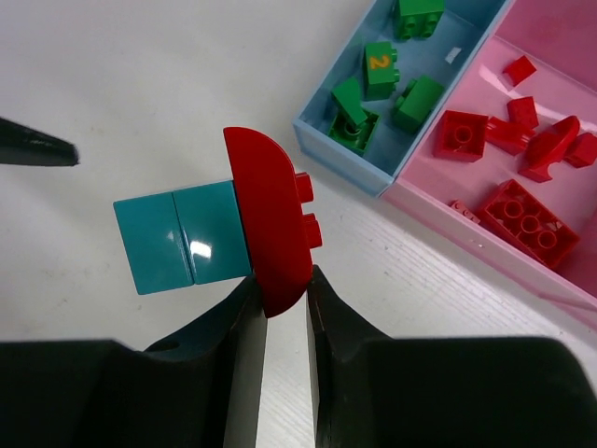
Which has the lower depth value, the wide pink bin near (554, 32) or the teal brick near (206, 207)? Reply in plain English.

Between the wide pink bin near (554, 32) and the teal brick near (206, 207), the one closer to the camera is the teal brick.

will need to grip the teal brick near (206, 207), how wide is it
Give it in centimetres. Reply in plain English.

The real-world width of the teal brick near (206, 207) is close to 1.9 centimetres.

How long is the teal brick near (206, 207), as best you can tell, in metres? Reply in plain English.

A ruler laid along the teal brick near (206, 207) would read about 0.031 metres.

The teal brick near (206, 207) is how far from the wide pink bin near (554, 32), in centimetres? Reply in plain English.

The Euclidean distance from the wide pink bin near (554, 32) to the teal brick near (206, 207) measures 28.8 centimetres.

